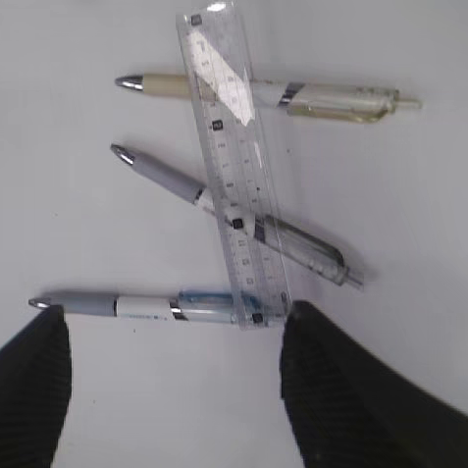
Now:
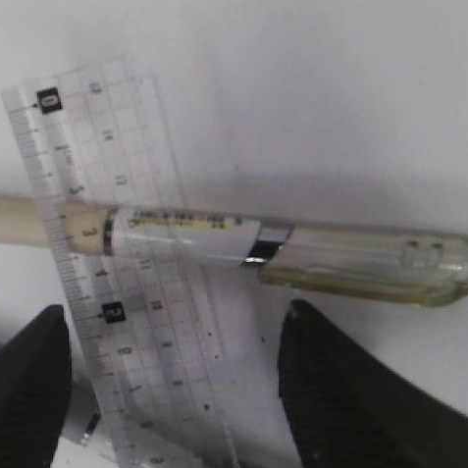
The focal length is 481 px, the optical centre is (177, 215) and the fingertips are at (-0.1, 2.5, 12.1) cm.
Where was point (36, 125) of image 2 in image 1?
[189, 31]
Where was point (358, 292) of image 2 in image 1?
[333, 116]
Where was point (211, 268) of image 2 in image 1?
[264, 107]
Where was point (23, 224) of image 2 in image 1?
[177, 83]
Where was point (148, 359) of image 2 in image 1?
[233, 149]
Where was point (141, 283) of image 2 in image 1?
[232, 110]
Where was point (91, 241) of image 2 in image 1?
[210, 90]
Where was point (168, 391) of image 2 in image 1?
[241, 167]
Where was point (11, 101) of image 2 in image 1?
[179, 19]
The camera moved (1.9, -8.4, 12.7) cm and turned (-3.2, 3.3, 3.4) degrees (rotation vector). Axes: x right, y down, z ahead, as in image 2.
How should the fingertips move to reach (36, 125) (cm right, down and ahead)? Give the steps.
Match in image 1: (189, 31)
Lens distortion: small
Without the rotation = (189, 31) rotated by (3.2, -3.3, -3.4) degrees = (149, 0)
Disparity in y = 0 − 125 = -125 px
Pixels from centre = 0 − 215 = -215 px
Depth = (focal length × move down − pixels from centre × move ahead) / disparity = (481 × (-8.4) − (-215) × 12.7) / (-125) = (-4040.4 − (-2730.5)) / (-125) = -1309.9 / (-125) = 10.5 cm
Right of the camera = (x − centre x) × depth / focal length = (36 − 177) × 10.5 / 481 = -3.1 cm
Down from the camera = (y − centre y) × depth / focal length = (125 − 215) × 10.5 / 481 = -2.0 cm
Offset = (right, down, depth) − fingertips = (-3.1, -2.0, 10.5) − (-0.1, 2.5, 12.1) = (-3.0, -4.5, -1.6) cm
Between the fingers? no
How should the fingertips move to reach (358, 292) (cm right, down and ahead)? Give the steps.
Match in image 1: (333, 116)
Lens distortion: small
Without the rotation = (333, 116) rotated by (3.2, -3.3, -3.4) degrees = (298, 81)
Disparity in y = 81 − 292 = -211 px
Pixels from centre = 81 − 215 = -134 px
Depth = (focal length × move down − pixels from centre × move ahead) / disparity = (481 × (-8.4) − (-134) × 12.7) / (-211) = (-4040.4 − (-1701.8)) / (-211) = -2338.6 / (-211) = 11.1 cm
Right of the camera = (x − centre x) × depth / focal length = (358 − 177) × 11.1 / 481 = 4.2 cm
Down from the camera = (y − centre y) × depth / focal length = (292 − 215) × 11.1 / 481 = 1.8 cm
Offset = (right, down, depth) − fingertips = (4.2, 1.8, 11.1) − (-0.1, 2.5, 12.1) = (4.3, -0.7, -1.0) cm
Between the fingers? maybe
